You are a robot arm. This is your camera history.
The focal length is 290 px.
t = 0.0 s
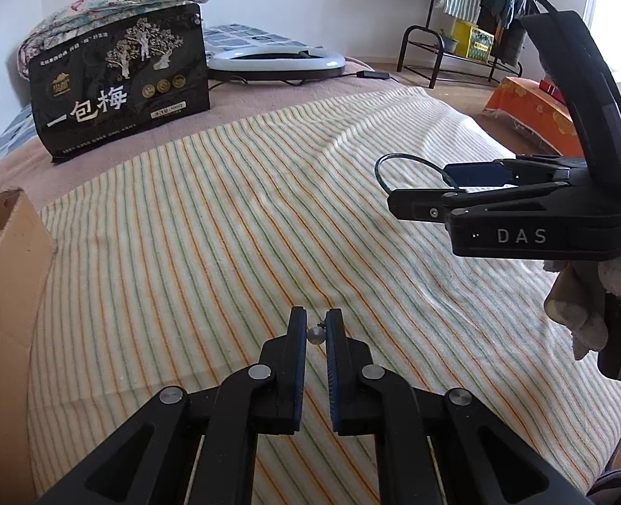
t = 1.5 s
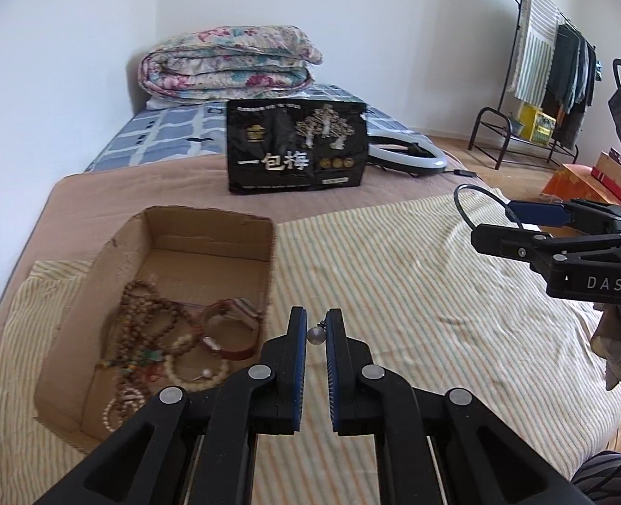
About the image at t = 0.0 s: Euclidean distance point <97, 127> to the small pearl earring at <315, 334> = 13.3 in
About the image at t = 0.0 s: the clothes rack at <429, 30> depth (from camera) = 48.4 in
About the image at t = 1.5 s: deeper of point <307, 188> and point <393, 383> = Point <307, 188>
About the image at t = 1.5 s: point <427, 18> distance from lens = 49.9 in
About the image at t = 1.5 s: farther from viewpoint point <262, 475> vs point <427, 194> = Point <427, 194>
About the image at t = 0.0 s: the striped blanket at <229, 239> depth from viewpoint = 7.3 in
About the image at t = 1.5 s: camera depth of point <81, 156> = 20.2 in
